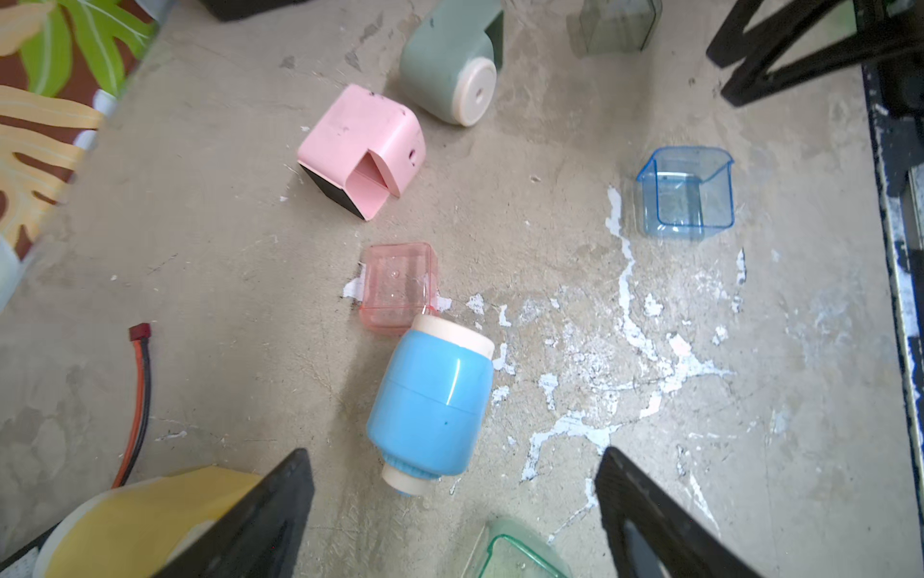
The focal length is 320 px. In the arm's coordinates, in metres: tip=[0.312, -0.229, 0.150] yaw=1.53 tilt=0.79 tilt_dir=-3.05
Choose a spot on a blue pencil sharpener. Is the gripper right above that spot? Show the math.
Blue pencil sharpener: pixel (429, 405)
Going straight down, the gripper lands at: (477, 438)
Error right in the image: about -0.022 m
Error up in the image: about 0.014 m
Image right, in the arm's axes = (cos(yaw), sin(yaw)) = (cos(1.53), sin(1.53)) = (0.041, 0.999)
Image up, in the arm's axes = (-sin(yaw), cos(yaw)) = (-0.999, 0.041)
Move = error right * image right + error up * image up = -0.022 * (0.041, 0.999) + 0.014 * (-0.999, 0.041) = (-0.015, -0.021) m
New position = tip + move = (0.312, -0.229) + (-0.015, -0.021) = (0.297, -0.250) m
Distance to move = sqrt((-0.015)^2 + (-0.021)^2) = 0.026 m
Lined up (within 0.02 m)? 0.026 >= 0.02, so no
